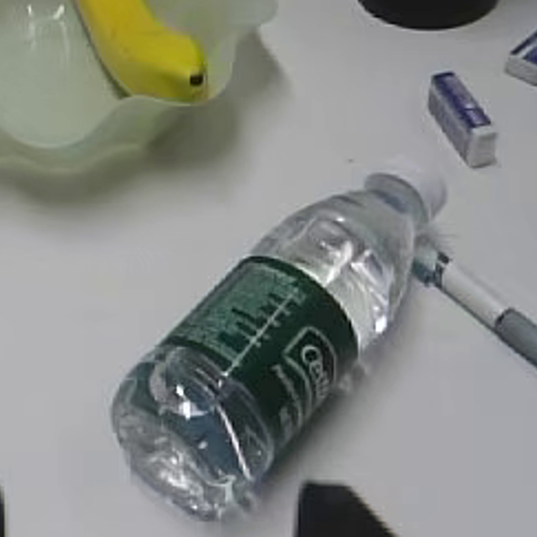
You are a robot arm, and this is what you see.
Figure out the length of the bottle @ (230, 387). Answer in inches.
It's 6.8 inches long.
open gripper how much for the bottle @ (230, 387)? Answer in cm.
Something like 5.6 centimeters.
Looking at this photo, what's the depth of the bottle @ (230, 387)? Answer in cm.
Estimated at 36.9 centimeters.
